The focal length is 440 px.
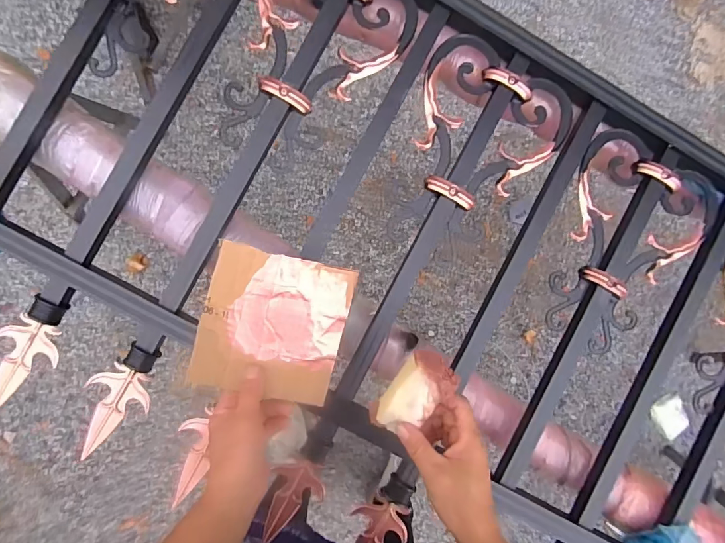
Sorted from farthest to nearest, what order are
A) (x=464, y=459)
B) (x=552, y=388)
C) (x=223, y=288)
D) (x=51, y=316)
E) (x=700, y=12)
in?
1. (x=700, y=12)
2. (x=552, y=388)
3. (x=51, y=316)
4. (x=223, y=288)
5. (x=464, y=459)

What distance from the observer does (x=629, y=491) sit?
697mm

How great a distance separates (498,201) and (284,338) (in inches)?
39.34

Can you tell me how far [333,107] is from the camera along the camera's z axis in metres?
1.269

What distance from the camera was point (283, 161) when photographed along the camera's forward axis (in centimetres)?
122.3

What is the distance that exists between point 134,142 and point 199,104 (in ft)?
2.352

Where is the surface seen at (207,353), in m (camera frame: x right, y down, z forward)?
(-0.162, 0.086, 0.461)

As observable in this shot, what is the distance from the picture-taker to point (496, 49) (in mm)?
639

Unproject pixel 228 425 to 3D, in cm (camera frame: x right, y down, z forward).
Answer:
(-13.3, 15.3, 43.7)

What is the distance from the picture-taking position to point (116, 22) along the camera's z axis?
1.956 feet

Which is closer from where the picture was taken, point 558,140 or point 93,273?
point 93,273

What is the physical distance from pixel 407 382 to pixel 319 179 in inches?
36.40

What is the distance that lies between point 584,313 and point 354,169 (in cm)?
79.0

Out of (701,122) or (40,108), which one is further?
(701,122)

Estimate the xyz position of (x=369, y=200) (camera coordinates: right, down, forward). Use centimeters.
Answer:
(2.0, -20.3, 126.8)

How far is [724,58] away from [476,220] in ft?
3.099

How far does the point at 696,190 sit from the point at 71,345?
138.1 cm

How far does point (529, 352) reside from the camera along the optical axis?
1.296 m

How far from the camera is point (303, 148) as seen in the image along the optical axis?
4.069ft

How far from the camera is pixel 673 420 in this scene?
1.360 meters

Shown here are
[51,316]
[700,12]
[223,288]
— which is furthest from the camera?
[700,12]

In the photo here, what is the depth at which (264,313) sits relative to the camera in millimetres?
489

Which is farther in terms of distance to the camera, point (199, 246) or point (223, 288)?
point (199, 246)
